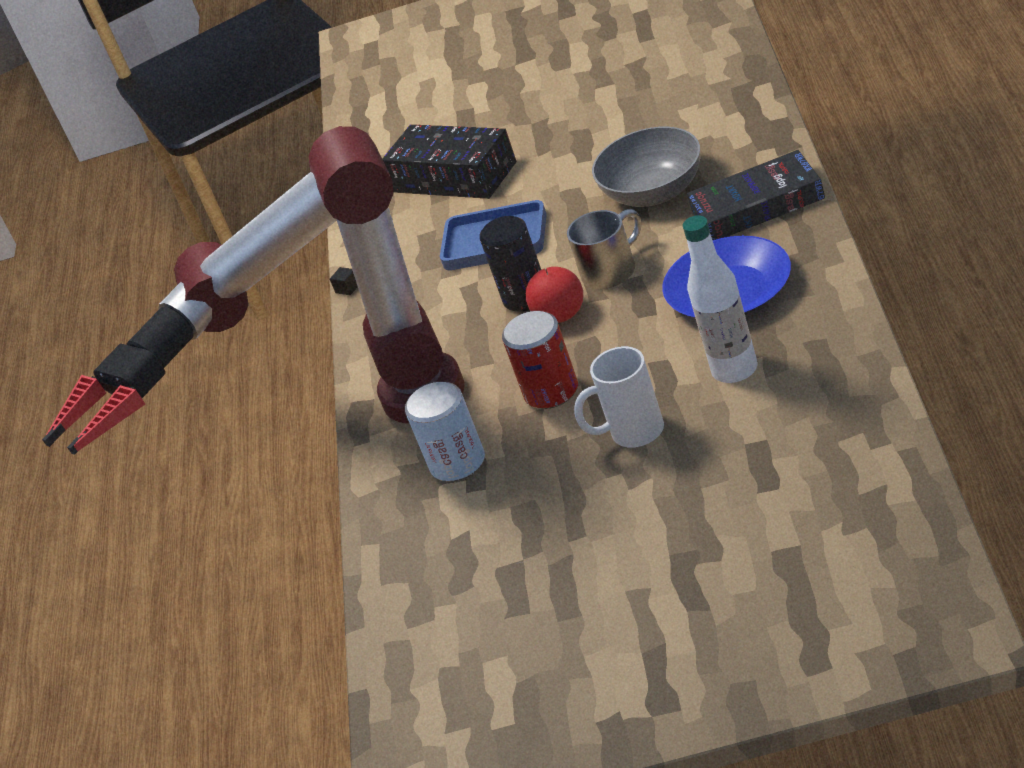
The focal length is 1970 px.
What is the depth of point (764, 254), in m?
2.63
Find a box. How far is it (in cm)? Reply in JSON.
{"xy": [757, 195], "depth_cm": 270.7}
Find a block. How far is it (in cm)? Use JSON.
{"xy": [343, 281], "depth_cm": 284.5}
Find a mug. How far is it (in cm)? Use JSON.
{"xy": [603, 247], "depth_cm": 265.7}
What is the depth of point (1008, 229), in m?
3.73
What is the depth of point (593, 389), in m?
2.40
